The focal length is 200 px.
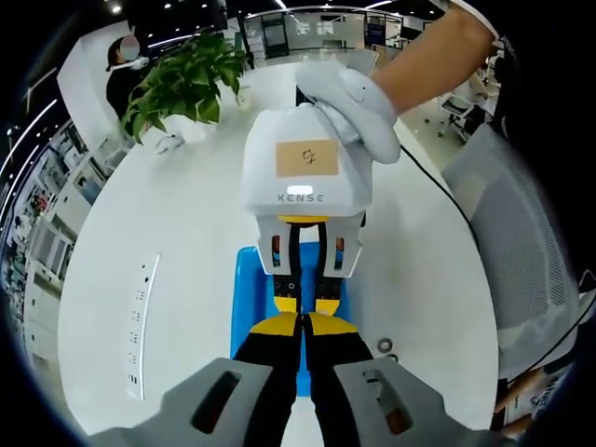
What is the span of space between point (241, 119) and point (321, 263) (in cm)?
59.0

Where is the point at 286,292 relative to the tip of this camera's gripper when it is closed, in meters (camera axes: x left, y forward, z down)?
(0.018, 0.048, 0.001)

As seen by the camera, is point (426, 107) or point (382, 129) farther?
point (426, 107)

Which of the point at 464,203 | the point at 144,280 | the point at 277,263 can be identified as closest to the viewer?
the point at 277,263

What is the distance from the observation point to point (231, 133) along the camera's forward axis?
50.8 cm

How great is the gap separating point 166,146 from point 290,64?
47.87 inches

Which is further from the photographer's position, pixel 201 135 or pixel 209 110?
pixel 201 135

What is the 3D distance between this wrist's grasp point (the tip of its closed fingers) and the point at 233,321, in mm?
109

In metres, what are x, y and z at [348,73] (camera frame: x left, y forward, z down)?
(-0.021, 0.067, -0.067)

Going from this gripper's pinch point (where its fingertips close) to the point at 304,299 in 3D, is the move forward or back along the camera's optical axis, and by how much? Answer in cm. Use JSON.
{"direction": "forward", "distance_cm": 12.1}

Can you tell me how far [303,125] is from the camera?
0.08 m

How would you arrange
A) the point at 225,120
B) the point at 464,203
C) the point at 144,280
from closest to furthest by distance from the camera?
1. the point at 144,280
2. the point at 464,203
3. the point at 225,120

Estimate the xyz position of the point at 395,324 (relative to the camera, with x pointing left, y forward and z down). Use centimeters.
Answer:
(-11.7, 20.5, 12.6)

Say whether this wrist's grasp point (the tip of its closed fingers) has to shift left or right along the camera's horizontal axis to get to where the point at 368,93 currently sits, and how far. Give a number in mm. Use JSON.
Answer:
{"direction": "right", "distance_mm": 24}

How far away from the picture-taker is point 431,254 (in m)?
0.25

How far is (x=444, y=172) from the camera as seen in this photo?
338 mm

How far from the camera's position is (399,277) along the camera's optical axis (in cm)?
23.9

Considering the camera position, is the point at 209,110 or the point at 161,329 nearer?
the point at 161,329

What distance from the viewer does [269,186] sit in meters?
0.08

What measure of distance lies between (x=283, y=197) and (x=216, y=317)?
9.14 inches

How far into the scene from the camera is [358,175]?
0.09m

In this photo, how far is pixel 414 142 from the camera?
410mm

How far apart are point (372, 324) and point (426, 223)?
185 millimetres

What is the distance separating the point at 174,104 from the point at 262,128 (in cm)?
45.6

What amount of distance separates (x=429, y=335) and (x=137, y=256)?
0.53m

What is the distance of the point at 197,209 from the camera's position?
34.9cm

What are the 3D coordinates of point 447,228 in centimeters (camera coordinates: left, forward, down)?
(-24.7, 27.1, 0.7)
